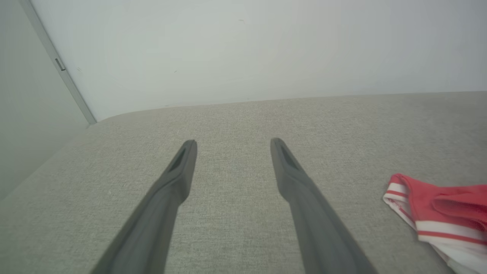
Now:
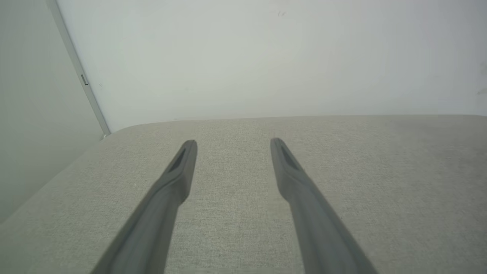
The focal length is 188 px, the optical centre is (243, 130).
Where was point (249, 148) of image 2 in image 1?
[251, 139]
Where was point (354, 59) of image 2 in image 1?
[370, 29]
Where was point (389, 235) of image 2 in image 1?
[442, 257]
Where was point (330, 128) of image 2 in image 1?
[346, 111]
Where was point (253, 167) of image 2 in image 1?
[257, 165]
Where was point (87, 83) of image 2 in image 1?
[64, 69]
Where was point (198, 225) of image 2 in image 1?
[188, 250]
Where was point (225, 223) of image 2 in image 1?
[223, 247]
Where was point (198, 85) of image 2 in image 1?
[189, 65]
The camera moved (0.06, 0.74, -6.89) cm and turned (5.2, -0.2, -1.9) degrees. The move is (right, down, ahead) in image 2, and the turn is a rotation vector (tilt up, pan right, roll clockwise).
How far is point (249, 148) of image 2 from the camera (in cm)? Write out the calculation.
Same point in image 1: (251, 139)
Lens distortion: small
Corrected for the turn = (251, 139) rotated by (-5.2, 0.2, 1.9) degrees = (251, 156)
Parallax in y = 156 - 148 = 8 px, too small to triangulate
Depth: about 36.2 cm
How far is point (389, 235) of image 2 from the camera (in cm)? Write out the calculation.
Same point in image 1: (442, 257)
Lens distortion: too large to triangulate
Depth: about 20.1 cm
